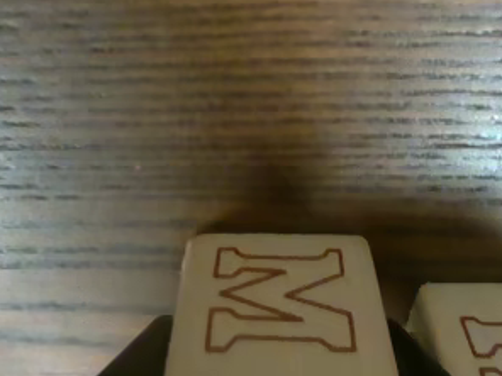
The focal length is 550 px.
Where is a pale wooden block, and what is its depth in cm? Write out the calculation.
Position in the image: (280, 366)
Edge pixels: (170, 342), (389, 342)
Apparent size = 389 - 170 = 219 px
Real size: about 2.9 cm
Distance = focal length * real size / apparent size = 550 * 2.9 / 219 = 7.3 cm
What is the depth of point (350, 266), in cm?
8.4
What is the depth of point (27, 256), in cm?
9.3
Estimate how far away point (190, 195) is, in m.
0.087
